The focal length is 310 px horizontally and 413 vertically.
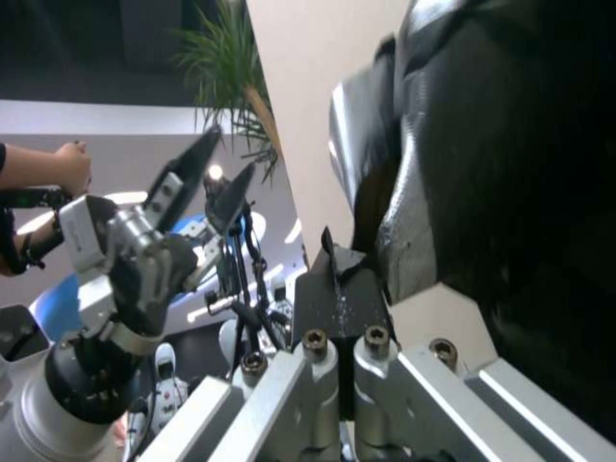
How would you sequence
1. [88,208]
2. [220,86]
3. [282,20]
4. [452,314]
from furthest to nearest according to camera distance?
[220,86], [282,20], [452,314], [88,208]

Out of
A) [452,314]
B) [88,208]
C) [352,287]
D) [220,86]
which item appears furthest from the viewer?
[220,86]

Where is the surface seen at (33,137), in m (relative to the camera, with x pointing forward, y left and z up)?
(3.024, 2.668, 0.708)

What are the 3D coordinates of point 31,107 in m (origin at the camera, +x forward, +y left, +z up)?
(3.121, 2.765, 0.958)

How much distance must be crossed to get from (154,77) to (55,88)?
3.223 ft

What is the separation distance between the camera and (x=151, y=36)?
3557mm

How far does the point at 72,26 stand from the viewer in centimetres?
353.7

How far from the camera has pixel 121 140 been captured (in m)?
3.310

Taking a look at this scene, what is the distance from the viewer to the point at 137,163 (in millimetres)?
3431

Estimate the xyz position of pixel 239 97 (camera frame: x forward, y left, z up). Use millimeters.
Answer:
(1490, 326, 488)

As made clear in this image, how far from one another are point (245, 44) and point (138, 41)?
9.479ft

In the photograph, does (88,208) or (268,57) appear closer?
(88,208)

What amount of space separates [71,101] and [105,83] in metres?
0.382

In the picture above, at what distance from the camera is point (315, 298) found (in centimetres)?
12.5

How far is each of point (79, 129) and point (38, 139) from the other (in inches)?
13.55

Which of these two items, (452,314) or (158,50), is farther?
(158,50)

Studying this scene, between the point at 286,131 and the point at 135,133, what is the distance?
3182mm

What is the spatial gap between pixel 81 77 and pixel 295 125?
3737 millimetres

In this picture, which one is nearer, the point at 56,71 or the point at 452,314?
the point at 452,314

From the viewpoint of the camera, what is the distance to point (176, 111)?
3.674 meters

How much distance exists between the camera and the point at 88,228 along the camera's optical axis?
9.28 inches

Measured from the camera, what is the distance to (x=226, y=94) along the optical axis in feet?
4.873

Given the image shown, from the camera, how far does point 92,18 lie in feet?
12.001
